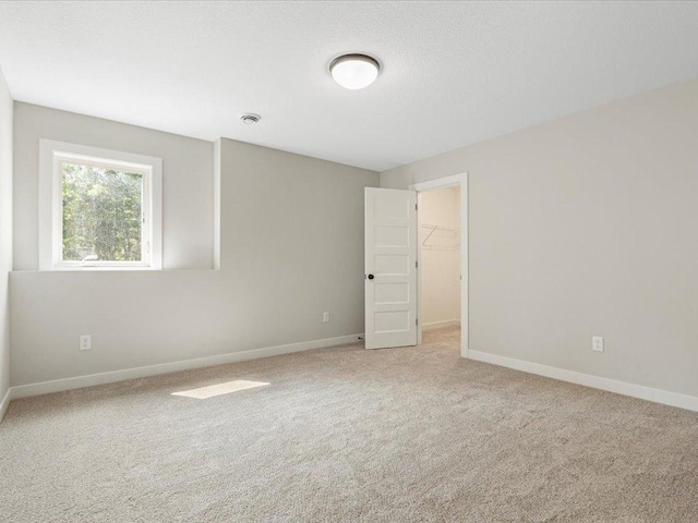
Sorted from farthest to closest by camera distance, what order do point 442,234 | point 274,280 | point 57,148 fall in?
point 442,234 → point 274,280 → point 57,148

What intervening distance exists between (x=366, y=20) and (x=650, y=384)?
3.33m

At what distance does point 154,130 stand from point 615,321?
4.65 metres

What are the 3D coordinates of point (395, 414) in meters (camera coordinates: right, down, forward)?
(0.33, 1.09, 2.66)

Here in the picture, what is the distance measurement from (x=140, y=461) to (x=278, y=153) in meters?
3.46

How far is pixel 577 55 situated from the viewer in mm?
2420

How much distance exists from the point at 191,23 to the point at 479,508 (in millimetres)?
2885

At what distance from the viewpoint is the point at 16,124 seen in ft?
10.3

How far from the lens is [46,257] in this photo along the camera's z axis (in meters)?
3.25

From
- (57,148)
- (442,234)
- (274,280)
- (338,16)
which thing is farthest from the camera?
(442,234)

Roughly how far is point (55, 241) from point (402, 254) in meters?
3.66

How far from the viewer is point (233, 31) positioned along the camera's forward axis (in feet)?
7.23

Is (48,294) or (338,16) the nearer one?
(338,16)

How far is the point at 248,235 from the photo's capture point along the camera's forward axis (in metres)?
4.27

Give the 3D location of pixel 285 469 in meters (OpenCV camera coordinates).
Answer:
(-0.33, 1.08, 1.95)

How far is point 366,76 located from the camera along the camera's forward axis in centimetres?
255

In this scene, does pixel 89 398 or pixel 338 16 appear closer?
pixel 338 16

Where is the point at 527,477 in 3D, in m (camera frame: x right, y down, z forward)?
(0.89, 1.08, 1.86)

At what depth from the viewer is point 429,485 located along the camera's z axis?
1.80 m

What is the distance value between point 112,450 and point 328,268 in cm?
319

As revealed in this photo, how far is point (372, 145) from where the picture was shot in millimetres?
4328

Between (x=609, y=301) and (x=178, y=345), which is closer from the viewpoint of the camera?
(x=609, y=301)

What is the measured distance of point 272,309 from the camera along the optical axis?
4.45 metres
